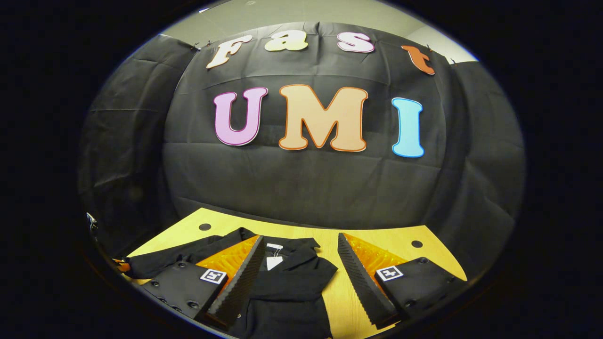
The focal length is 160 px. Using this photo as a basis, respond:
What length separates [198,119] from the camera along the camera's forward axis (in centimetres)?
63.7

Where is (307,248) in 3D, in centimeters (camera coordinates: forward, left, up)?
(44.2, -2.9, -22.5)

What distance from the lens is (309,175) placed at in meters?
0.622

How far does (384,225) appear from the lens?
616 mm

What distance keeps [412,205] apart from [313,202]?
0.472m

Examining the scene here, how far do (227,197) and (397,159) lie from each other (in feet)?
2.655

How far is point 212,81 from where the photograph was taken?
574mm

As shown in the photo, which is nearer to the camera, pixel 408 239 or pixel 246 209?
pixel 408 239

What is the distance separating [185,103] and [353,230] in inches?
46.75

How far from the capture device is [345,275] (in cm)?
35.6

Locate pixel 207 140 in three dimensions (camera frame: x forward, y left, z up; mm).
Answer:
(655, 456, 250)

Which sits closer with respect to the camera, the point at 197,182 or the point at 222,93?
the point at 222,93

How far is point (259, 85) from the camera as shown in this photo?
55.5 centimetres

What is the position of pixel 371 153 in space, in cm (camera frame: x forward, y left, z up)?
(55.8, -29.3, 13.9)

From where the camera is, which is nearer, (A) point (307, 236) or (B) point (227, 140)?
(A) point (307, 236)

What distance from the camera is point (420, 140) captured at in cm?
49.7

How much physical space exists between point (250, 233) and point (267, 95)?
64.8cm

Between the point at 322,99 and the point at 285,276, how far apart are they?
70.3 cm

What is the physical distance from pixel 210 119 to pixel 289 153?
46.8 centimetres

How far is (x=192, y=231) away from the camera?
19.47 inches

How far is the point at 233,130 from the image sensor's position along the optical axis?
627 mm
